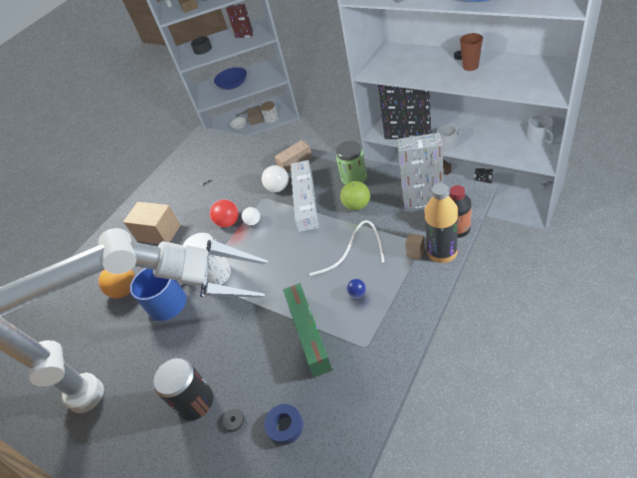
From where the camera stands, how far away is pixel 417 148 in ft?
3.467

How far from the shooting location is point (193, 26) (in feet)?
12.219

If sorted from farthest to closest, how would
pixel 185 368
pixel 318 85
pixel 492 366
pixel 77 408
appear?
1. pixel 318 85
2. pixel 492 366
3. pixel 77 408
4. pixel 185 368

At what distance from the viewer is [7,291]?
804 mm

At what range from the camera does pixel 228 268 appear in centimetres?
115.1

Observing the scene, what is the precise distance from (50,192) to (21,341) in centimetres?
248.3

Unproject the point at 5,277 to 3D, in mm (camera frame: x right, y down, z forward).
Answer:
(-1600, 196, 2631)

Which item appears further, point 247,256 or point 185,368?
point 247,256

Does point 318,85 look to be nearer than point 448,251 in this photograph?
No

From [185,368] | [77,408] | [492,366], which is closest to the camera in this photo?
[185,368]

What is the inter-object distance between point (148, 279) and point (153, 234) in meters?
0.153

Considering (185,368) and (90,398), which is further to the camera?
(90,398)

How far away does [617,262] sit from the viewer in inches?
78.26

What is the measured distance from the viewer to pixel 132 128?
10.904 feet

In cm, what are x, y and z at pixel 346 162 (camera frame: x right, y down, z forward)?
(6.7, -18.0, 121.7)

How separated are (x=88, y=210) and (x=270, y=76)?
1.263 meters

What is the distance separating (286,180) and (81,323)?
1.898 ft

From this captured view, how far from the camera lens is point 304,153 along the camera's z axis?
1.359m

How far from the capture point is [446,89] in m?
1.898

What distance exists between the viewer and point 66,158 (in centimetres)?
324.8

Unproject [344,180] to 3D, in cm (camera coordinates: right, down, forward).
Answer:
(6.5, -14.3, 126.7)

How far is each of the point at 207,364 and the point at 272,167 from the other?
51.0 centimetres

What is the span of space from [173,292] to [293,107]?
2.190 metres
